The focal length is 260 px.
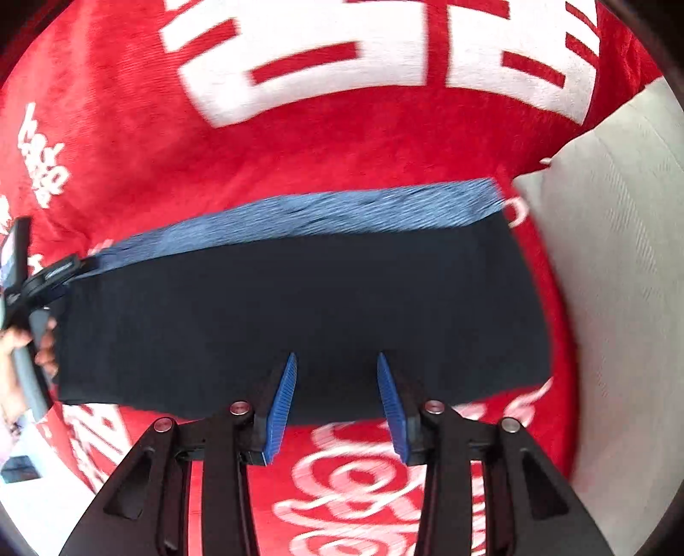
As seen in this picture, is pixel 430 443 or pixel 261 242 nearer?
pixel 430 443

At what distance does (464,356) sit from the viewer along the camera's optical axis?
143mm

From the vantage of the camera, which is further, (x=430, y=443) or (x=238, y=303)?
(x=238, y=303)

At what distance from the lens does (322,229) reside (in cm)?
18.5

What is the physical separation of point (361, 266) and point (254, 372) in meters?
0.102

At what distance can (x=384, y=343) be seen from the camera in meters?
0.158

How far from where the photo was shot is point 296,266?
0.181m

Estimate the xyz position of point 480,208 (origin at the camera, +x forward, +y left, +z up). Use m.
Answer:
(0.171, -0.115, 0.061)

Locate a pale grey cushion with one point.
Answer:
(620,278)

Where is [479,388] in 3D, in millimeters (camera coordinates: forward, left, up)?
(133, -91, -64)

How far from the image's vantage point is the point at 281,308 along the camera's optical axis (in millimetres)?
173

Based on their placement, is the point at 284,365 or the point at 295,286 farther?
the point at 295,286

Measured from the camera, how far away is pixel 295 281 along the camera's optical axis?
0.583ft

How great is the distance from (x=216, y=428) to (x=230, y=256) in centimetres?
15.2

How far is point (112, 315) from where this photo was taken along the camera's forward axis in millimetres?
195

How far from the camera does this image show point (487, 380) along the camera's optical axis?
13.4 centimetres

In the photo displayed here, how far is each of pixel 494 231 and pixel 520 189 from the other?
0.211 feet

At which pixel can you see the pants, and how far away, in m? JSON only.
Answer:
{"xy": [299, 308], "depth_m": 0.172}

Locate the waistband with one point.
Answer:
(342, 210)

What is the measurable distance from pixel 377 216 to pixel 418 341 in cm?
9.1
